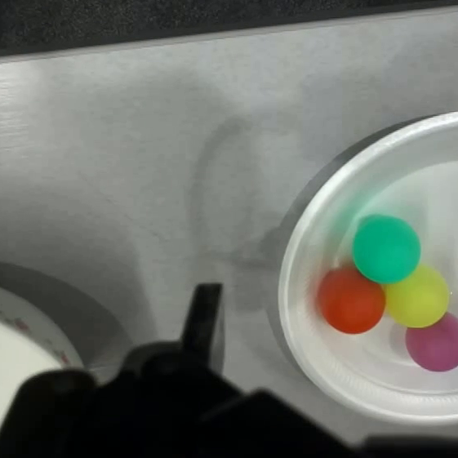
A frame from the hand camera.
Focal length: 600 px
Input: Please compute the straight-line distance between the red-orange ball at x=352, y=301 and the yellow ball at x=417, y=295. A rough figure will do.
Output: The real-world distance between the red-orange ball at x=352, y=301 and the yellow ball at x=417, y=295 is approximately 4 centimeters.
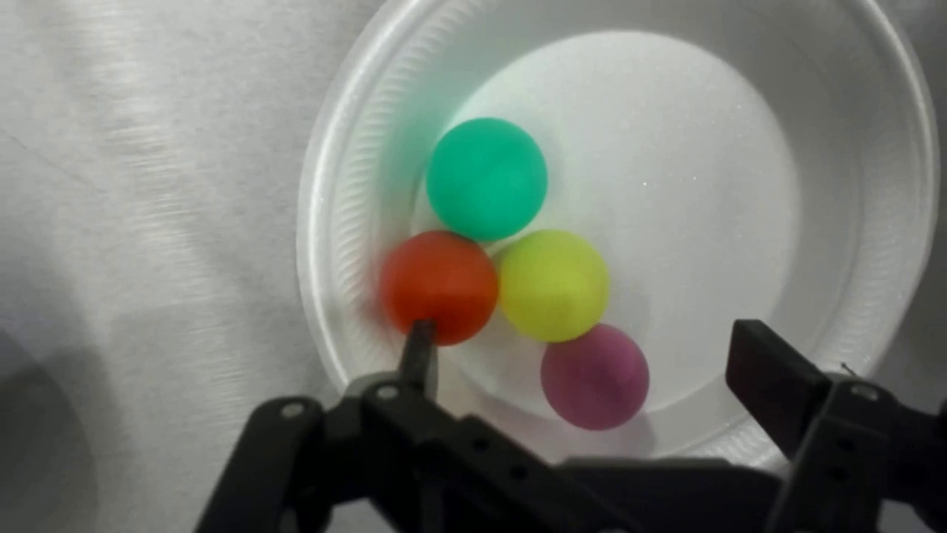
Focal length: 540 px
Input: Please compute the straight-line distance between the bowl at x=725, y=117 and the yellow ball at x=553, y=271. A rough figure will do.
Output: The real-world distance between the bowl at x=725, y=117 and the yellow ball at x=553, y=271 is approximately 9 centimeters.
